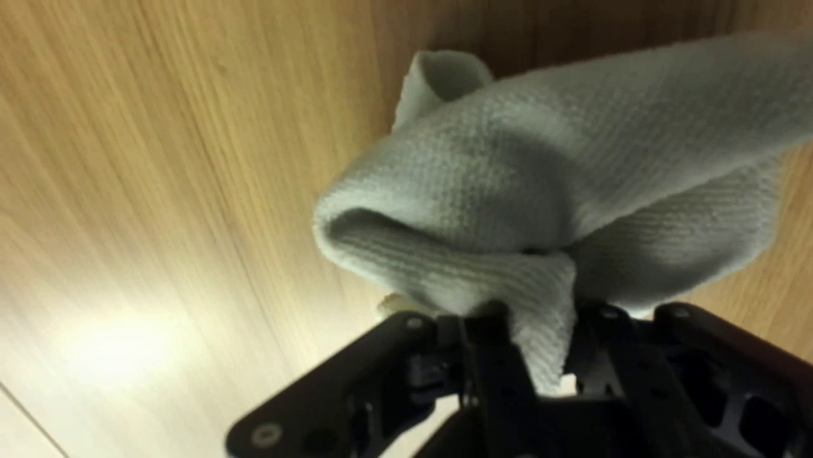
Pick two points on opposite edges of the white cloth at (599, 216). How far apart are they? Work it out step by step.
Physical size ~ 13.1 cm
Edge pixels: (314, 233), (777, 206)
Apparent size = sqrt((777 - 314)**2 + (233 - 206)**2) = 464 px
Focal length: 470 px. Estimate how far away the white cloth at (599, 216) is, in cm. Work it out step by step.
Depth = focal length * physical size / apparent size = 470 * 13.1 / 464 = 13.3 cm
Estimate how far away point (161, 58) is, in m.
0.17
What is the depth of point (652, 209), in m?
0.13
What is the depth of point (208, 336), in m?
0.26
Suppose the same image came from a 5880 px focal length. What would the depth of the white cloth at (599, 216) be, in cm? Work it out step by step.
Depth = focal length * physical size / apparent size = 5880 * 13.1 / 464 = 166.0 cm
